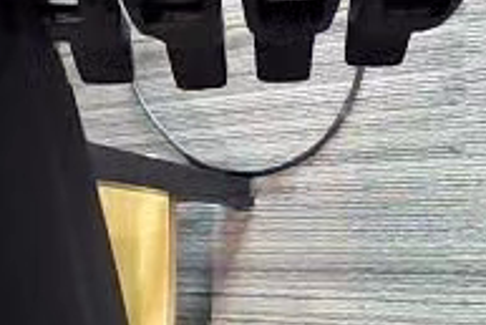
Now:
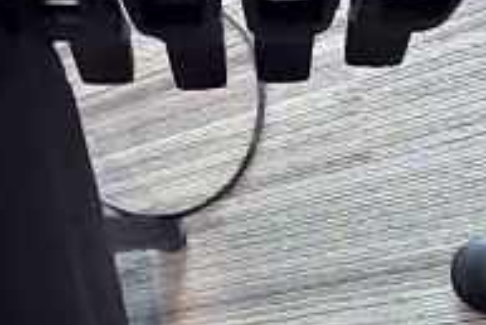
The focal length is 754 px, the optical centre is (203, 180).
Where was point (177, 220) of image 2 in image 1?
[249, 179]
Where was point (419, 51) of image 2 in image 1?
out of view
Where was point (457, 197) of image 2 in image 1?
out of view
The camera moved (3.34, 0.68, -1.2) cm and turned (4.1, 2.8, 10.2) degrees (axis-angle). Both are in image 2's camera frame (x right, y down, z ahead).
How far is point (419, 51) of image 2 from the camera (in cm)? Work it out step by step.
Same point in image 1: out of view, so can't triangulate
Depth ≈ 59.8 cm
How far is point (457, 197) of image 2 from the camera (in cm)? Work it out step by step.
Same point in image 1: out of view, so can't triangulate
Depth ≈ 57.5 cm
